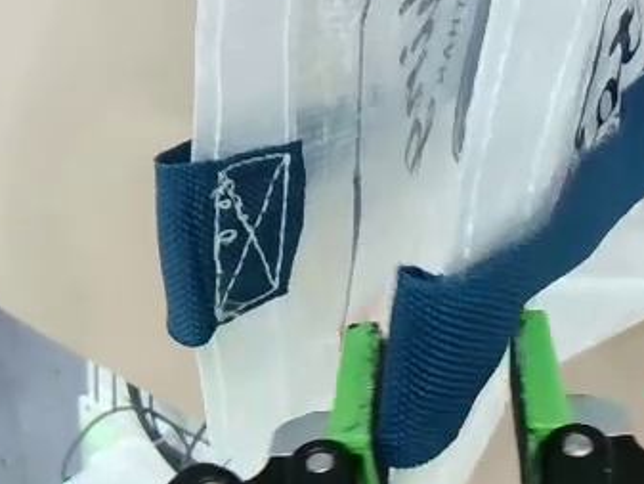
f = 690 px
Tell me the distance from the camera to the navy handle at (448, 368). I need it in cm. Answer in JSON.
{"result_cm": 11.5}
Tell me the distance from the camera to the point at (455, 331). I need it in cm. Answer in JSON.
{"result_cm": 11.4}
Tell me the distance from the camera to the point at (526, 188). I need it in cm. Answer in JSON.
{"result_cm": 11.7}
Tell me the distance from the camera to the point at (423, 416). I need it in cm. Answer in JSON.
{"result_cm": 11.7}
Tell me the distance from the camera to the point at (102, 111). I need it in cm. Answer in JSON.
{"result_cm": 48.3}
Tell me the distance from the camera to the point at (64, 121). I need it in cm. Answer in JSON.
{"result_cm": 50.3}
The point at (44, 391) — depth in cm? Answer in JSON.
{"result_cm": 161.7}
Distance of the point at (64, 121) relative to the navy handle at (448, 368) in cm? Answer in JSON.
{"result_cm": 46.2}
